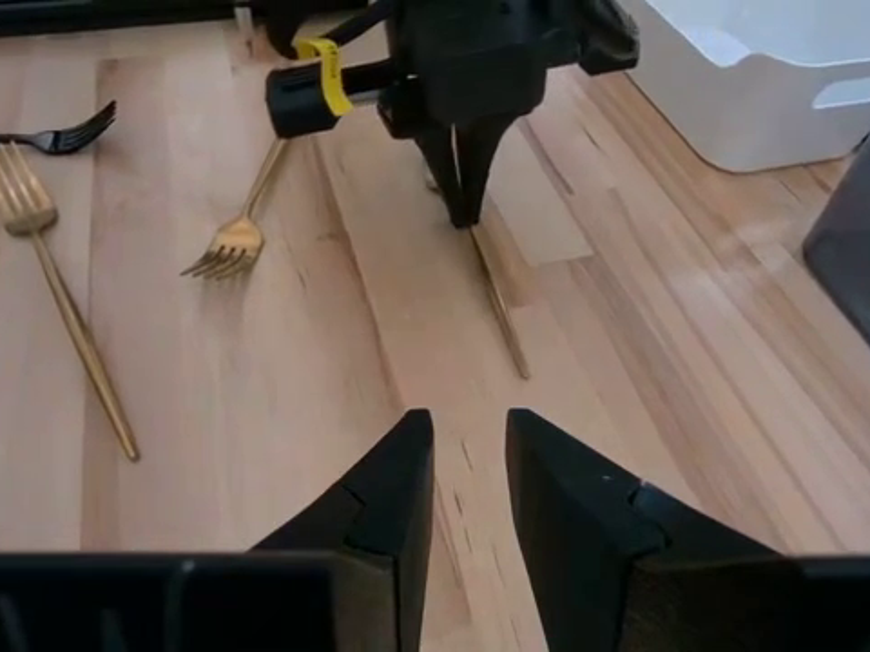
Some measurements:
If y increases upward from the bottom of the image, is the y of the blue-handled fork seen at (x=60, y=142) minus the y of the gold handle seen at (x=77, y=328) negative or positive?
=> Positive
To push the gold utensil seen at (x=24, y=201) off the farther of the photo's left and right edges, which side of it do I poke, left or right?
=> Left
